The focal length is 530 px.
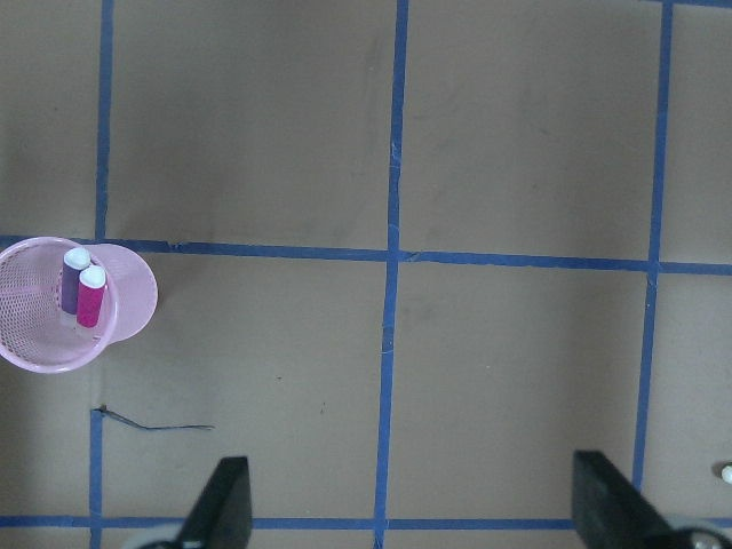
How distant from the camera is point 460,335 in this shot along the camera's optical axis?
0.472 m

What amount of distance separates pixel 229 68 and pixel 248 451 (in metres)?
0.327

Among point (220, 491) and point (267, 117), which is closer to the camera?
point (220, 491)

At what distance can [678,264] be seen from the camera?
0.483 meters

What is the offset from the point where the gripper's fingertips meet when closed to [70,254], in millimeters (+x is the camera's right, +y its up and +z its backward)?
(-200, 70, -176)

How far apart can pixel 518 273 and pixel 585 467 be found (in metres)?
0.349

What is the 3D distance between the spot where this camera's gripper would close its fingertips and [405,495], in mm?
346

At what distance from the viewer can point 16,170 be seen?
0.436m

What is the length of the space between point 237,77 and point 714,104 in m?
0.423

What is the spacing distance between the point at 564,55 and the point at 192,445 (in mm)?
469

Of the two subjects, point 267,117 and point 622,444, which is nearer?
point 267,117

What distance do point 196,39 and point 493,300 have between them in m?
0.336

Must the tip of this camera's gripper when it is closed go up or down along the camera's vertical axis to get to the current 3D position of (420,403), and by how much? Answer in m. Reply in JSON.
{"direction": "down", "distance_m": 0.056}

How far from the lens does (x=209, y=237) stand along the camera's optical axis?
1.480ft

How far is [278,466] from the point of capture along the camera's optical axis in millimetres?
466

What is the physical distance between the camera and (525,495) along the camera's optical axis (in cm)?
48.4

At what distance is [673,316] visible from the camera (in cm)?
48.5

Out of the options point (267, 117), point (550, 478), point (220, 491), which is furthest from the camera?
point (550, 478)

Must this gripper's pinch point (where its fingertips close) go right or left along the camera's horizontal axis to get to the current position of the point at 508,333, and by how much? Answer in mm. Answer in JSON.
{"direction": "right", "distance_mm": 113}

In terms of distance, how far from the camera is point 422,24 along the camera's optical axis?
45.5cm

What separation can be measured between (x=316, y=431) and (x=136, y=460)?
15.5 cm

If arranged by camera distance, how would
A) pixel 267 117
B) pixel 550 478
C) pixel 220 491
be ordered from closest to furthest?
pixel 220 491 → pixel 267 117 → pixel 550 478

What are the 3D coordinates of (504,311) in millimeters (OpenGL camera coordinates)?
(121, -33, -473)

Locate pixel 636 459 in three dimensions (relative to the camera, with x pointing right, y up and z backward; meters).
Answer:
(0.247, -0.170, -0.490)

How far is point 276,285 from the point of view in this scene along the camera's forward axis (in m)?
0.457

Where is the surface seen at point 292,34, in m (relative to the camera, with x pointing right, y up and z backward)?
(-0.064, 0.202, -0.447)

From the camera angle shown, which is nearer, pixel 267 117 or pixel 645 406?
pixel 267 117
